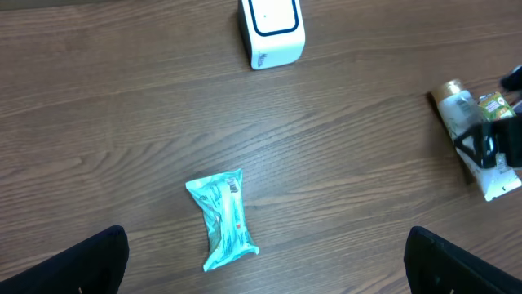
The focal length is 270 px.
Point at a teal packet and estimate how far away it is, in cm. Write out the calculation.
Position in the image: (214, 190)
Endpoints: (212, 175), (231, 261)
Size in the image = sqrt((231 - 212)^2 + (261 - 175)^2) = 88 px
Real size: about 12.2 cm
Distance = focal length * real size / size in the image = 270 * 12.2 / 88 = 37.4 cm
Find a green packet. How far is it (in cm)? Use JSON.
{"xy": [497, 110], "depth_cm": 45.9}
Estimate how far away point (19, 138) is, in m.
0.381
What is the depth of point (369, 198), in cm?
44.1
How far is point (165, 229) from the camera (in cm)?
38.5
